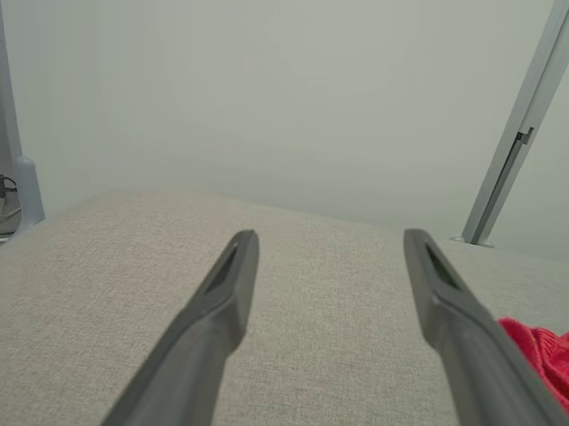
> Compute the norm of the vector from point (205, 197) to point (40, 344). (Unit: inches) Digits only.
10.9
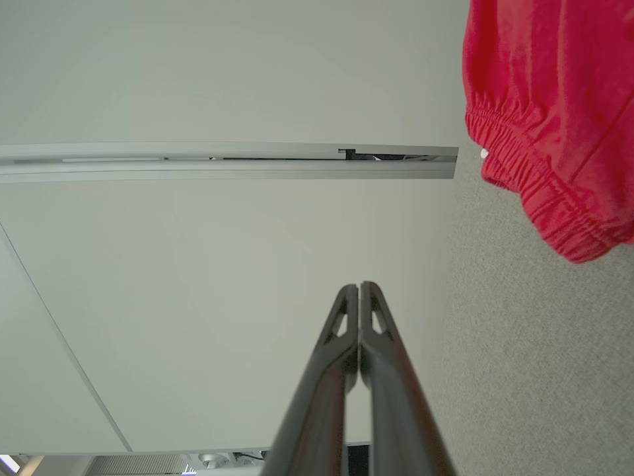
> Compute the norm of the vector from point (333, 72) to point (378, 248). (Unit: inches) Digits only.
14.7
